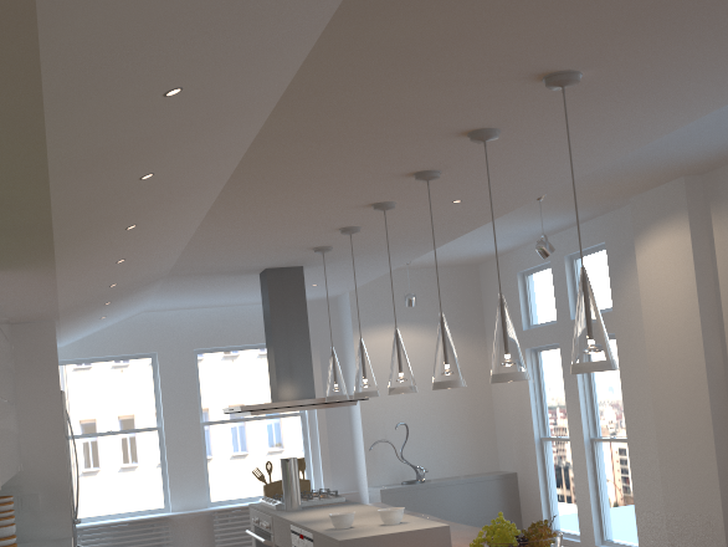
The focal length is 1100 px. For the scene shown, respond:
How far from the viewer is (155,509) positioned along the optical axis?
10.1m

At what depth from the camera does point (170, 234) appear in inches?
226

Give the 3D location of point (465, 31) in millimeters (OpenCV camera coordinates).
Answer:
(287, -681, 3144)

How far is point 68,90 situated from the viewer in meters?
2.56

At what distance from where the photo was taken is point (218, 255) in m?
7.03

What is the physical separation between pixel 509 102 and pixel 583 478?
17.5ft

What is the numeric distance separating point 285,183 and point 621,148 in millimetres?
1516

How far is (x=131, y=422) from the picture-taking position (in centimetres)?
1021

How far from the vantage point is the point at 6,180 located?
3311 millimetres

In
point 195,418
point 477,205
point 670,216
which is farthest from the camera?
point 195,418

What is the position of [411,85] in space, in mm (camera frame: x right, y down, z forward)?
(157, -612, 3627)

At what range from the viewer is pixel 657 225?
7120 mm

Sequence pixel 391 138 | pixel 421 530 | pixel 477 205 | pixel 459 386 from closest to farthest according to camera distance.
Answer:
pixel 391 138 < pixel 459 386 < pixel 421 530 < pixel 477 205

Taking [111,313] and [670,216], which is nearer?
[670,216]

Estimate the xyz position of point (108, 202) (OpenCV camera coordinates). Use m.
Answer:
(-0.94, -0.26, 4.11)

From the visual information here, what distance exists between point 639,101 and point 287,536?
3893mm

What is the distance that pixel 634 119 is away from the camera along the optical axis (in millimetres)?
4398

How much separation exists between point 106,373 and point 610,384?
4653 mm

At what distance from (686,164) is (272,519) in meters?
3.51

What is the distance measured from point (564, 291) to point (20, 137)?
6.46 meters

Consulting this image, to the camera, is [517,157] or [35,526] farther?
[35,526]

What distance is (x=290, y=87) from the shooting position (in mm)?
3534

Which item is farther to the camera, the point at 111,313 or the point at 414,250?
the point at 111,313
